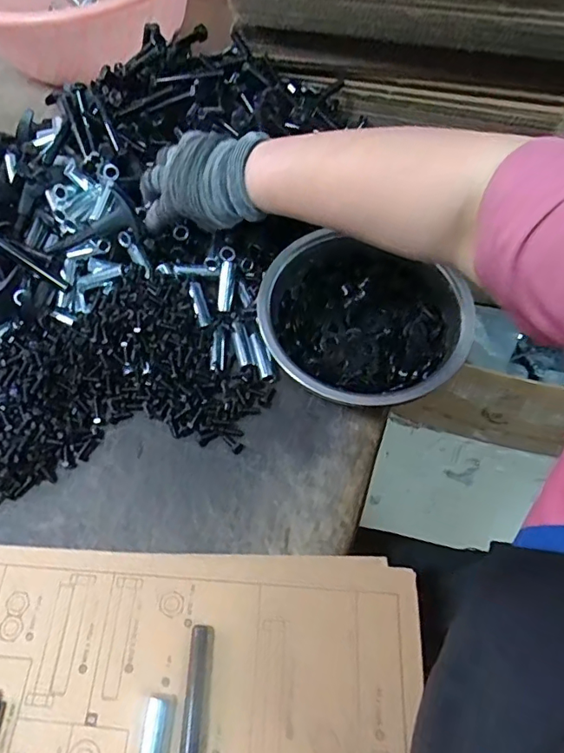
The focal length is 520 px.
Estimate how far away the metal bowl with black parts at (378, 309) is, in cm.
45.7
